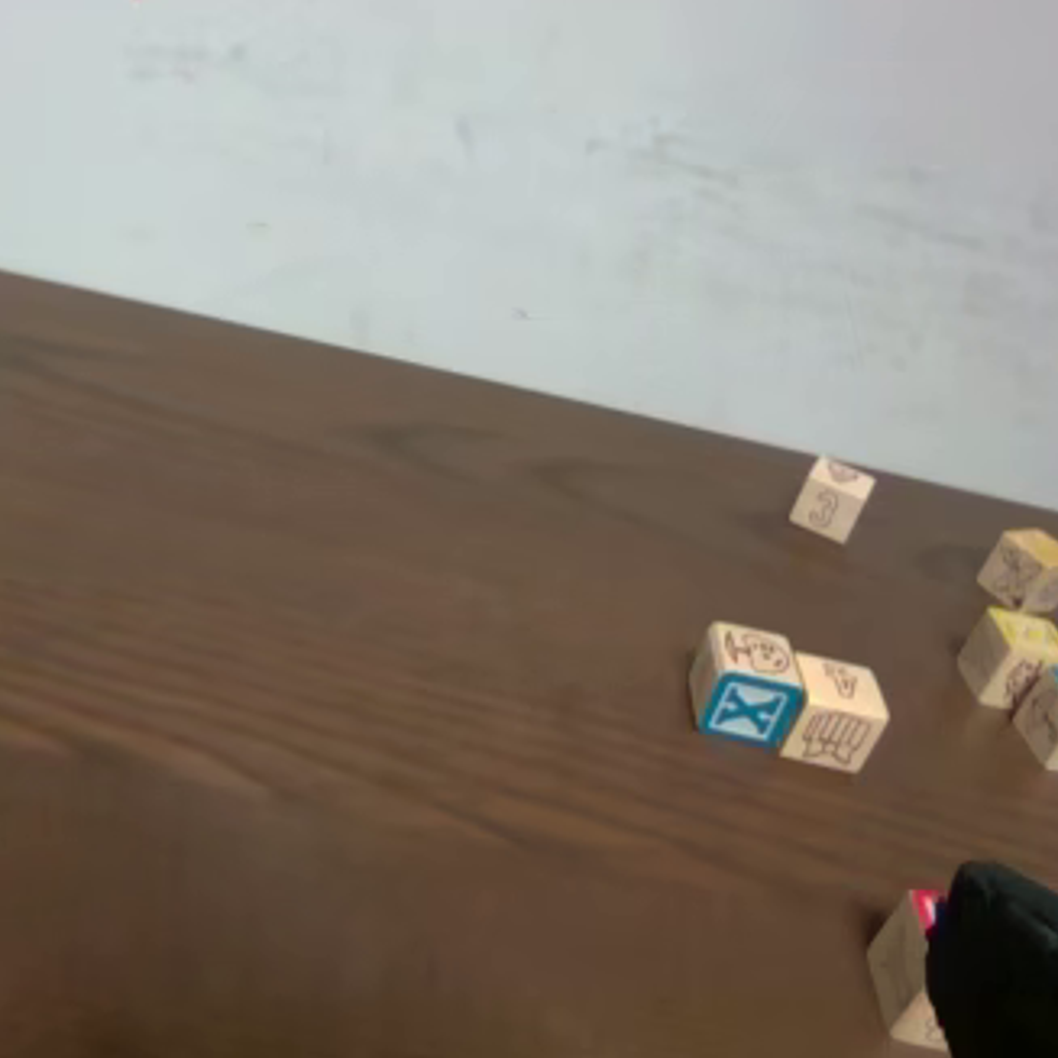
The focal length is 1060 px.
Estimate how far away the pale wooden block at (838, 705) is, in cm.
37.8
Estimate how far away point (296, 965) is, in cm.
27.3
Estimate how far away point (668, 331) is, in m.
0.591
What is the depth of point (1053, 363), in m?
0.585
